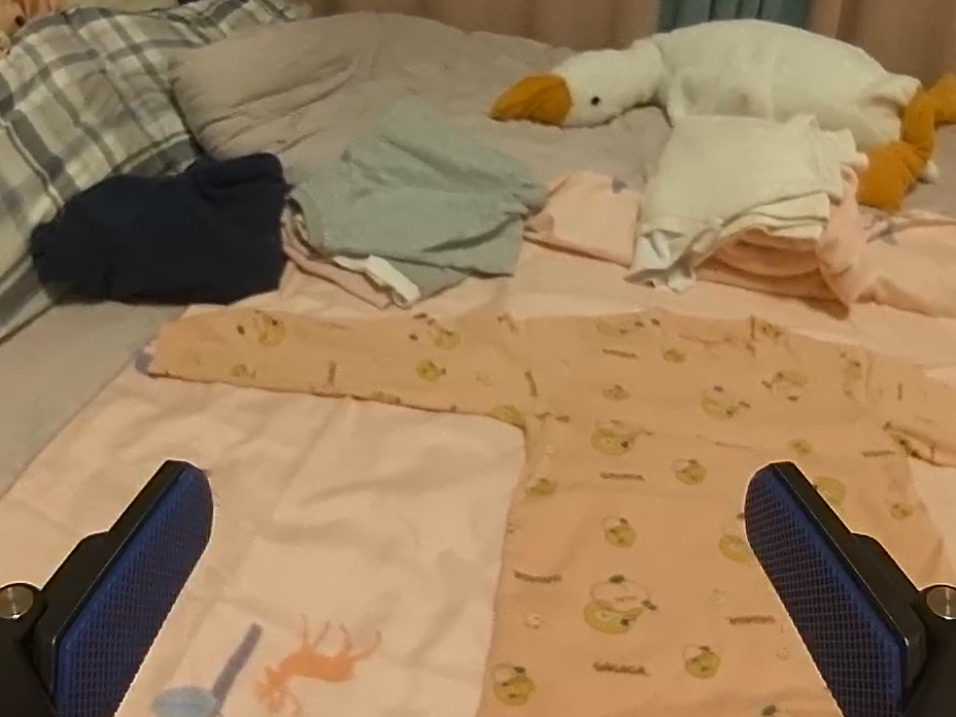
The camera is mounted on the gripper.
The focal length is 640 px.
Q1. Is the grey-green garment at column 423, row 198 less than 100 millimeters wide? True or false?
A1. false

Q2. For the grey-green garment at column 423, row 198, the stationary target, which direction must the navy garment at column 195, row 235 be moved horizontally in the image?
A2. right

